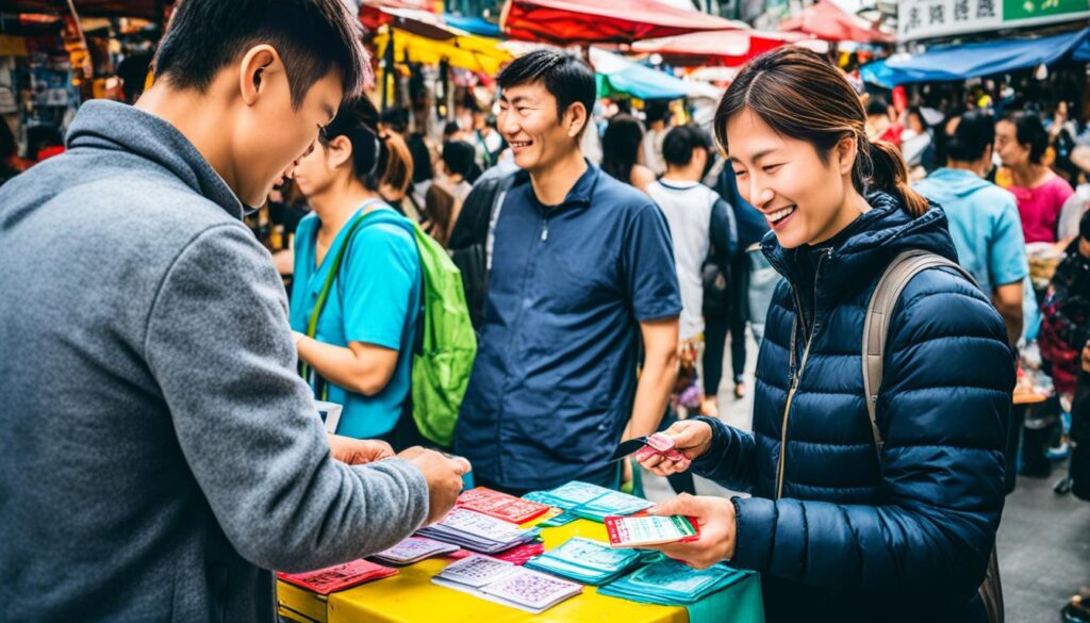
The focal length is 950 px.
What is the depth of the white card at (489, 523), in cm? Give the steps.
Opposite edges: (446, 515), (524, 538)
Actual span ≈ 18.4 cm
Span in the image = sqrt((524 - 446)^2 + (538 - 515)^2) = 81 px
Depth = focal length * actual span / span in the image = 950 * 18.4 / 81 = 215.8 cm
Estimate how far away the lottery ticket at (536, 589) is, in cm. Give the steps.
Opposite edges: (478, 590), (582, 586)
Actual span ≈ 19.8 cm
Span in the image = sqrt((582 - 478)^2 + (590 - 586)^2) = 104 px
Depth = focal length * actual span / span in the image = 950 * 19.8 / 104 = 180.9 cm
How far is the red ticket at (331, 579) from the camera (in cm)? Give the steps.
Opposite edges: (294, 586), (394, 568)
Actual span ≈ 20.7 cm
Span in the image = sqrt((394 - 294)^2 + (586 - 568)^2) = 102 px
Depth = focal length * actual span / span in the image = 950 * 20.7 / 102 = 192.8 cm
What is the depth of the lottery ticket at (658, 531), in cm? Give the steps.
Opposite edges: (607, 533), (699, 528)
Actual span ≈ 17.5 cm
Span in the image = sqrt((699 - 607)^2 + (533 - 528)^2) = 92 px
Depth = focal length * actual span / span in the image = 950 * 17.5 / 92 = 180.7 cm
